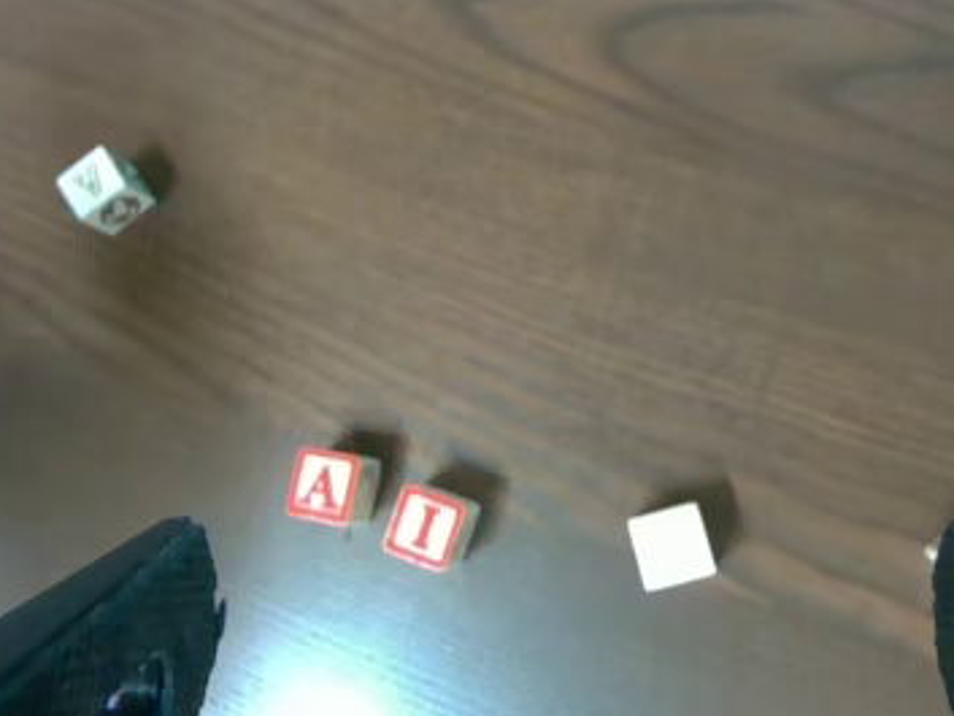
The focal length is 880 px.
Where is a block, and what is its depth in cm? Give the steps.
Position in the image: (104, 190)
Opposite edges: (81, 161), (128, 224)
Span in the image = √((128 - 81)² + (224 - 161)²) = 79 px
Physical span ≈ 3.9 cm
Depth = focal length × physical span / span in the image = 880 × 3.9 / 79 = 43.4 cm
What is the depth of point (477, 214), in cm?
45.1
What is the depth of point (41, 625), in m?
0.070
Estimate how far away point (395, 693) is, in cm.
39.8
